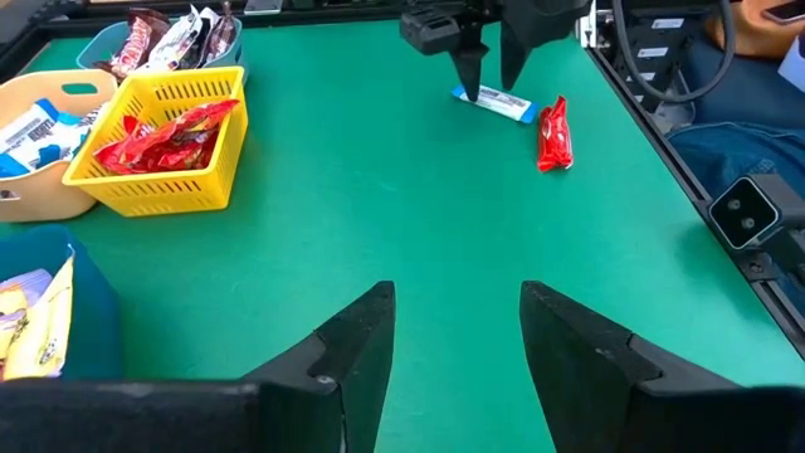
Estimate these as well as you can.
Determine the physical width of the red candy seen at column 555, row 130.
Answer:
Approximately 2.9 cm.
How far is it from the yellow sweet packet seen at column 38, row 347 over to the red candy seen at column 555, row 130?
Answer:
Approximately 41.0 cm.
